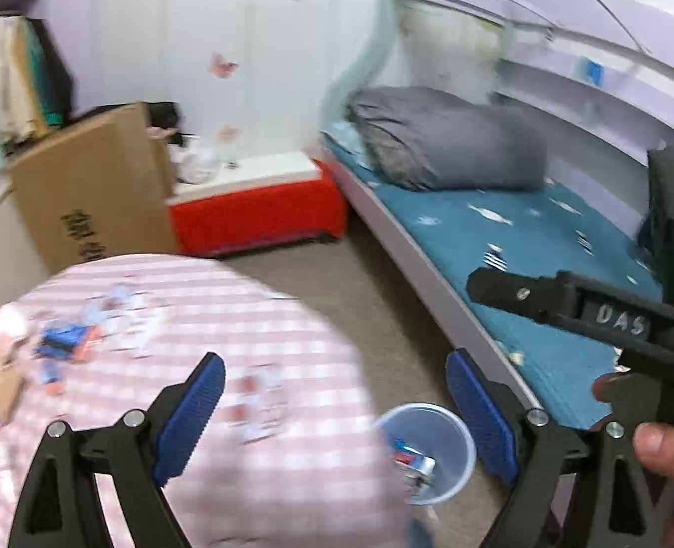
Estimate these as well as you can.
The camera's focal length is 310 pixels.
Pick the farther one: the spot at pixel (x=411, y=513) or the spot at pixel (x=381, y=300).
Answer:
The spot at pixel (x=381, y=300) is farther.
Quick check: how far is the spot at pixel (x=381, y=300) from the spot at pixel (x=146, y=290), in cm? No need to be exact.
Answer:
About 106 cm.
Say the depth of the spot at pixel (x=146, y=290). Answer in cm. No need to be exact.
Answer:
It's roughly 29 cm from the lens.
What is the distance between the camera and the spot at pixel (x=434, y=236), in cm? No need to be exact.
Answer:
Close to 88 cm.
